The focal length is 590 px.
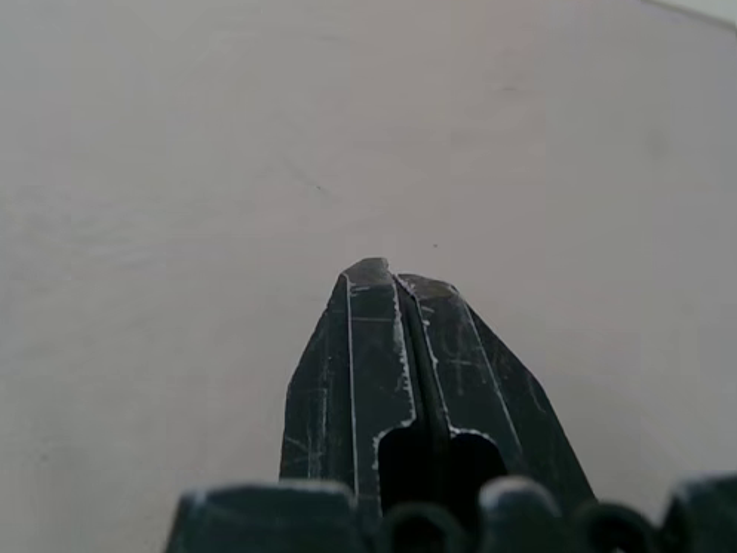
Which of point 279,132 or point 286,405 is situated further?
point 279,132

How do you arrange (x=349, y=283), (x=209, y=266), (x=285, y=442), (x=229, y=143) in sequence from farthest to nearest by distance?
(x=229, y=143) → (x=209, y=266) → (x=349, y=283) → (x=285, y=442)

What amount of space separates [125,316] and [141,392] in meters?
0.02

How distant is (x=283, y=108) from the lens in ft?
0.50

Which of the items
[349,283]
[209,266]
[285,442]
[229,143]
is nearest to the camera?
[285,442]

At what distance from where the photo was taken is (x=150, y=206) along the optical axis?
0.421ft

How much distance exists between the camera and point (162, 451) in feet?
0.31

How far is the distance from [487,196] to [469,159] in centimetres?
1.4

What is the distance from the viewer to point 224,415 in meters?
0.10

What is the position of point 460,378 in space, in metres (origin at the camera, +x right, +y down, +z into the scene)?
(0.010, 0.011, 0.067)

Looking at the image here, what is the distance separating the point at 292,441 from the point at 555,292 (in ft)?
0.25

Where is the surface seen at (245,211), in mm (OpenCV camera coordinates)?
(-27, -15, 129)

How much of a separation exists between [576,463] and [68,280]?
10.0cm

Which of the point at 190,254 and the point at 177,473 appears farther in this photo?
the point at 190,254

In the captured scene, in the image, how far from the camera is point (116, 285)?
115 millimetres

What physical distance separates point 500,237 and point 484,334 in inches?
2.37

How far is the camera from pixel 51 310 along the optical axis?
11.2 centimetres

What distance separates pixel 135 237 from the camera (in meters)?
0.12

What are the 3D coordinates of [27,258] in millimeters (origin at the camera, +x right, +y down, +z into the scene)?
(-70, -4, 118)

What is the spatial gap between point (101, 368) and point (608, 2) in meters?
0.20

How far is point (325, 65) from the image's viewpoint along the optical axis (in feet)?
0.55

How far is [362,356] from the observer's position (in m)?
0.07
